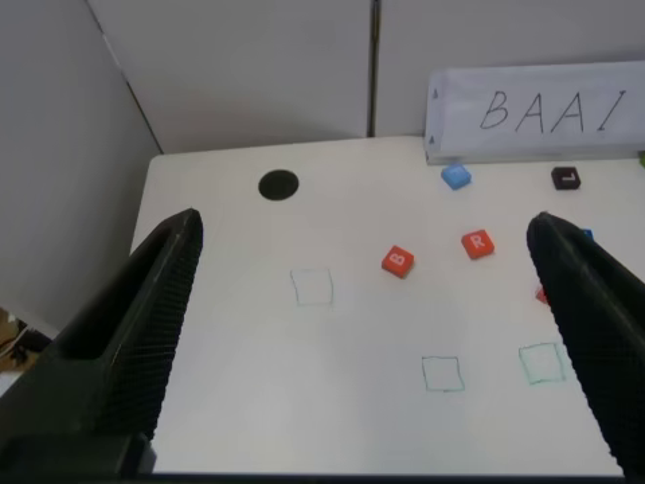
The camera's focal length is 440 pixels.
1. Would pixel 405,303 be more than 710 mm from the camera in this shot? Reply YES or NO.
NO
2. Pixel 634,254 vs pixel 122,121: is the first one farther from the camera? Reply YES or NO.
NO
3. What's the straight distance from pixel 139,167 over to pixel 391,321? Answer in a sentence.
The direct distance between pixel 139,167 and pixel 391,321 works out to 499 mm.
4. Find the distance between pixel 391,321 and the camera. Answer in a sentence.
The distance from the camera to pixel 391,321 is 510 mm.
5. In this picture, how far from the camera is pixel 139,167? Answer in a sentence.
Seen from the camera, pixel 139,167 lies at a depth of 731 mm.
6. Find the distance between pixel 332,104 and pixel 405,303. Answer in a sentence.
The actual distance between pixel 332,104 and pixel 405,303 is close to 305 mm.
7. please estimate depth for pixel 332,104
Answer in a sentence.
Relative to the camera, pixel 332,104 sits at a depth of 628 mm.
